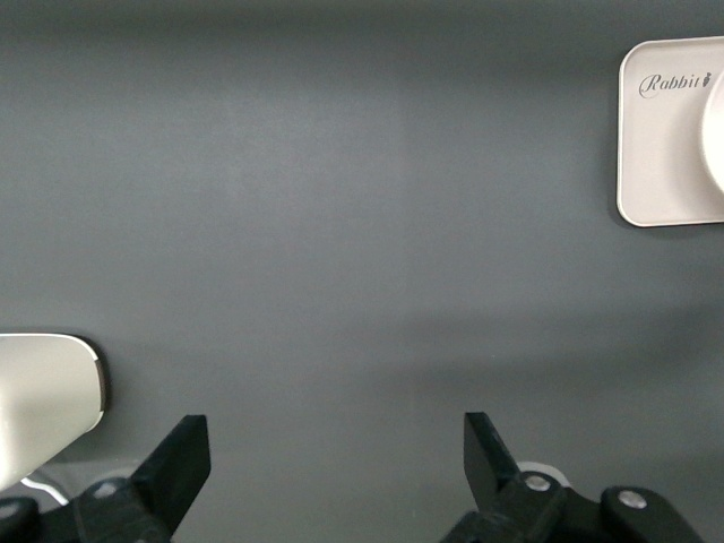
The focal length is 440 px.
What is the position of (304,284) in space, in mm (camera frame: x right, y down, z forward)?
(-78, 10, 564)

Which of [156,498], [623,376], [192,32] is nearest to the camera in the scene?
[156,498]

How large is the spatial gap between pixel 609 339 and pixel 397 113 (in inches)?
15.86

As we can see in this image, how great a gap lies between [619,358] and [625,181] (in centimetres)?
23.1

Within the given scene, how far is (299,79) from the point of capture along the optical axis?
0.532 m

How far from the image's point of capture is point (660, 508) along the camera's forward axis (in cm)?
9.4

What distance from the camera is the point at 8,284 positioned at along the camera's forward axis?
56.1 cm

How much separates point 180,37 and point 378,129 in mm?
262

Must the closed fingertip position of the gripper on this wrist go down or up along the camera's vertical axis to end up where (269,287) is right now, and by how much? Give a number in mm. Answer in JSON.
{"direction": "up", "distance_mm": 47}

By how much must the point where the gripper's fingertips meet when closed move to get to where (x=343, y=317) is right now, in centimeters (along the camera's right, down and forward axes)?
(-1.9, -0.9, 40.6)

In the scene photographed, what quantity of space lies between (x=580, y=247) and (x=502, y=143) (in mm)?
167

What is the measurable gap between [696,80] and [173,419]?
2.609 ft

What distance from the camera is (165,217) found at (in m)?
0.552

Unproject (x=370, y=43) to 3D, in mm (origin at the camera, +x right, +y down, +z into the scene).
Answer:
(6, -282, 527)

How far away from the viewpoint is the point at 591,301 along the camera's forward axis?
57.0 centimetres

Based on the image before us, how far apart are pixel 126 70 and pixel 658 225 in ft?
2.276

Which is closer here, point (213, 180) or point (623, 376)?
point (213, 180)

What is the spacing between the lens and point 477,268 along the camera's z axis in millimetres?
563

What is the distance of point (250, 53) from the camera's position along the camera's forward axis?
528mm

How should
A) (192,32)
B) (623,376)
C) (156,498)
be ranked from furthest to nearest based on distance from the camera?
(623,376) → (192,32) → (156,498)

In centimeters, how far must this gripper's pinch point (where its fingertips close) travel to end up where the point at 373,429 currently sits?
45.0

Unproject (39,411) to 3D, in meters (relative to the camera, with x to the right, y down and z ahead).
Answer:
(-0.337, 0.139, 0.448)

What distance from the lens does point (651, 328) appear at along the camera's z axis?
575mm

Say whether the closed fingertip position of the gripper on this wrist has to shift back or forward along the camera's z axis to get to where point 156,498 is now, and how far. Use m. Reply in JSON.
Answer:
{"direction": "back", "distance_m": 0.049}

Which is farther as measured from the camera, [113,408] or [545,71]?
[113,408]

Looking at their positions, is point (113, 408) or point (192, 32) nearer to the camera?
point (192, 32)

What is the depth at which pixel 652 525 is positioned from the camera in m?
0.089
